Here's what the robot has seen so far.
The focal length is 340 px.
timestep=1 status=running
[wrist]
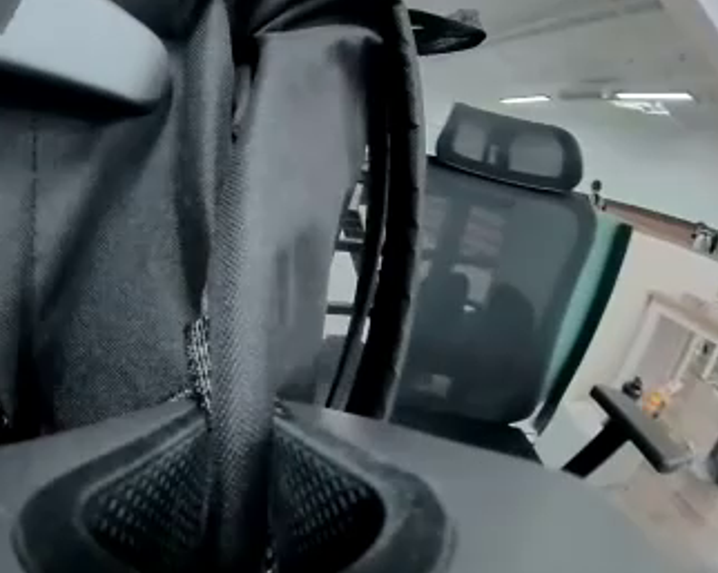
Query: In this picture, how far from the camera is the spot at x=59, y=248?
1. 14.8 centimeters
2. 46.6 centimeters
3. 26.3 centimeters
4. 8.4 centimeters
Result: 4
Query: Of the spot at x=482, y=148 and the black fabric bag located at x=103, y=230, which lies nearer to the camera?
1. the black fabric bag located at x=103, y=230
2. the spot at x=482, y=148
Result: 1
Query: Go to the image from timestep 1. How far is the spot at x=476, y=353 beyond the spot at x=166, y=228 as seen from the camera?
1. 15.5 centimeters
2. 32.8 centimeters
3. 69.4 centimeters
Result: 3
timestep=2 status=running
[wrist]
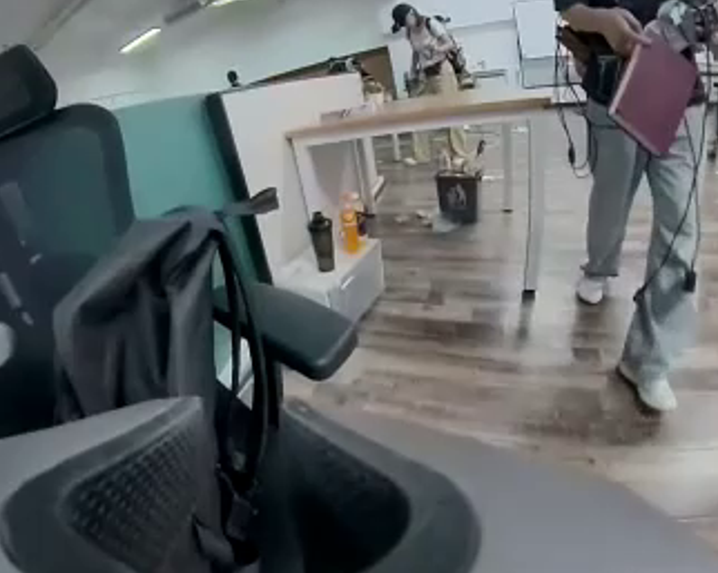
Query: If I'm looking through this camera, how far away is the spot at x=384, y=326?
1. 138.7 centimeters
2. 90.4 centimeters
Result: 1
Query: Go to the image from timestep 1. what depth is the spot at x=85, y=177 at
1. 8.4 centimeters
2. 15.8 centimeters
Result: 1
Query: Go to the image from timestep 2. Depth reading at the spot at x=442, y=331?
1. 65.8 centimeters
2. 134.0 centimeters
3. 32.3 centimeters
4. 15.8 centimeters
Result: 2
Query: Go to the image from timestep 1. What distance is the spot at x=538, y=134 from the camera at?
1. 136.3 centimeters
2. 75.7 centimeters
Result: 2
